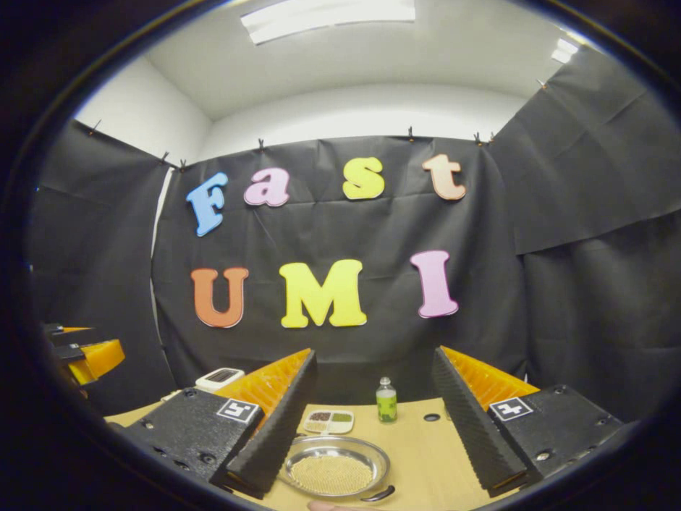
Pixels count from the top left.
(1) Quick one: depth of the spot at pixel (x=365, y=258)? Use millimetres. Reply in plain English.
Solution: The range from the camera to the spot at pixel (x=365, y=258) is 1001 millimeters.
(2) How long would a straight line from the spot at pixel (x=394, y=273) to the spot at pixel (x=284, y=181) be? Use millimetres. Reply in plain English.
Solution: In the real scene, the spot at pixel (x=394, y=273) and the spot at pixel (x=284, y=181) are separated by 748 millimeters, point to point.
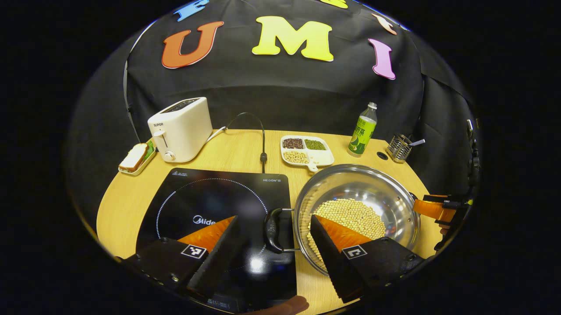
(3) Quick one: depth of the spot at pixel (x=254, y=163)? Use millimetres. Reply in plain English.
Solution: The range from the camera to the spot at pixel (x=254, y=163) is 367 millimeters.
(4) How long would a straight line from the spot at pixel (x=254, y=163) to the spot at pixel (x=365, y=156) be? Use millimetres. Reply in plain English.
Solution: In the real scene, the spot at pixel (x=254, y=163) and the spot at pixel (x=365, y=156) are separated by 375 millimeters, point to point.
